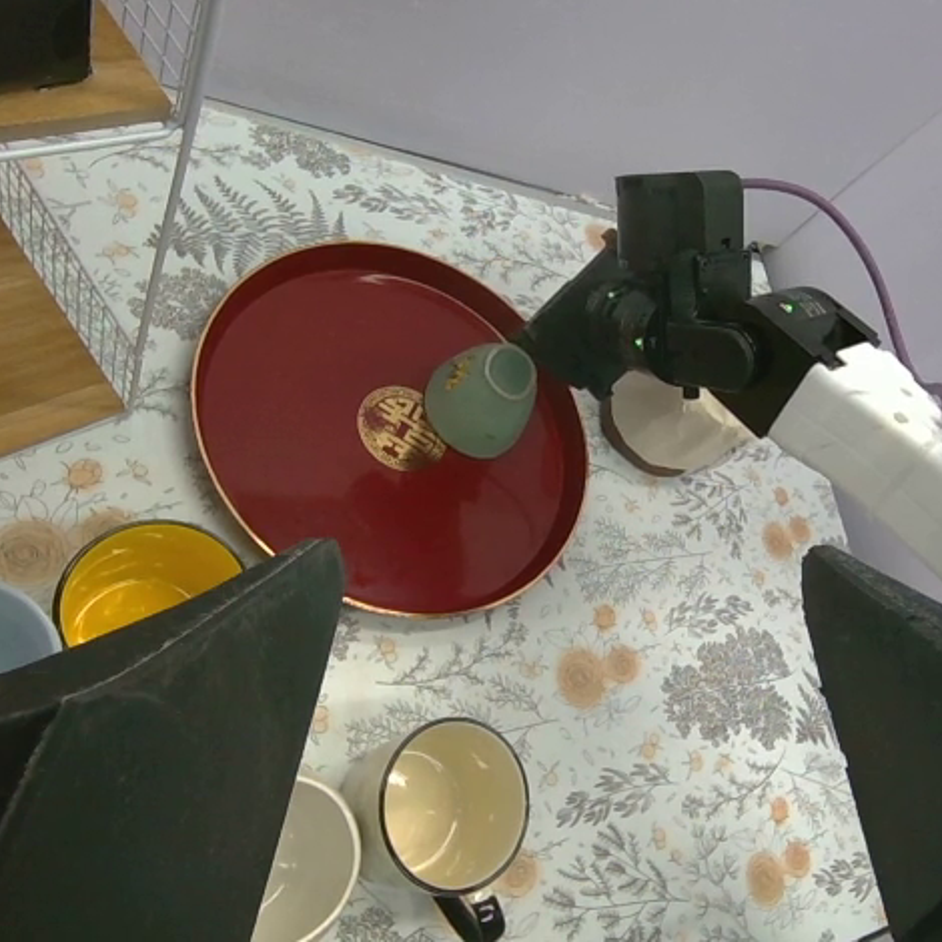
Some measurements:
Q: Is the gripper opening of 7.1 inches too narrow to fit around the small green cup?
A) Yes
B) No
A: B)
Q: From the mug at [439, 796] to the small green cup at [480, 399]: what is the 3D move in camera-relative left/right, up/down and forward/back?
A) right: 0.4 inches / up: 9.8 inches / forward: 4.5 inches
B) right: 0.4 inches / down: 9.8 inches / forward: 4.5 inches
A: A)
